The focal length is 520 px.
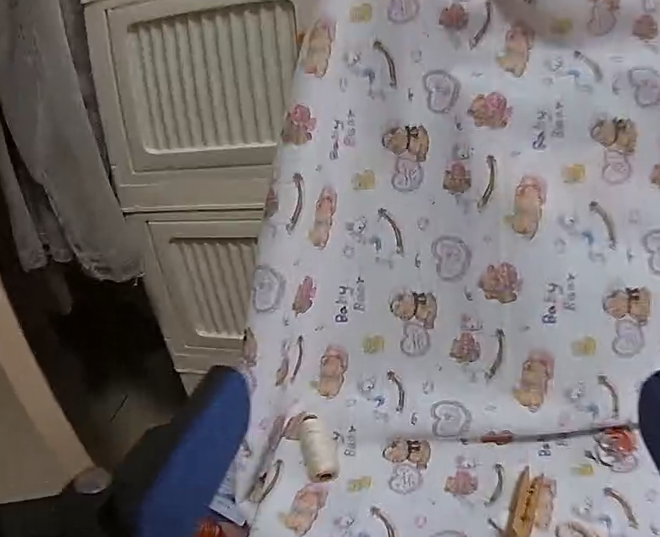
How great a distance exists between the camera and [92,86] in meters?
0.543

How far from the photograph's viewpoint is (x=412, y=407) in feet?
1.285

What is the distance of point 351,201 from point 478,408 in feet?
0.617

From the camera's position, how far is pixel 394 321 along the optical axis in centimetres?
41.5

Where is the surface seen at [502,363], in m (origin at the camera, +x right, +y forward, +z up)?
(0.128, 0.375, -0.074)

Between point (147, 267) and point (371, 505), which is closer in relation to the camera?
point (371, 505)

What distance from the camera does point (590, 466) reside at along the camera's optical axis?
0.337m

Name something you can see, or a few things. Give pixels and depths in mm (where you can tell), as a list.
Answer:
- white thread spool (319, 446)
- wooden clothespin (527, 510): 299 mm
- bear-print cloth (527, 187): 362 mm

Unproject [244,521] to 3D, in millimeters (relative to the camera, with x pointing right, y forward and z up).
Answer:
(-74, 369, -195)

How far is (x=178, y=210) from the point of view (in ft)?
1.910

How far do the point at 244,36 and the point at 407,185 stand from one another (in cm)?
22.4

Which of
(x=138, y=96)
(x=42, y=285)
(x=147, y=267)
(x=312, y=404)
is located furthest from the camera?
(x=42, y=285)

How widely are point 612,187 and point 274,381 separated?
0.297 metres

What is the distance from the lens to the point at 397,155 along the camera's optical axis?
39.8 cm

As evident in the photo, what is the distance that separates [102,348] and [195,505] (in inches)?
51.48

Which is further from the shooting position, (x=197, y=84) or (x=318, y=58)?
(x=197, y=84)

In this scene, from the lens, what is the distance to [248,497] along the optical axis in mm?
386

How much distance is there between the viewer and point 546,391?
0.359m
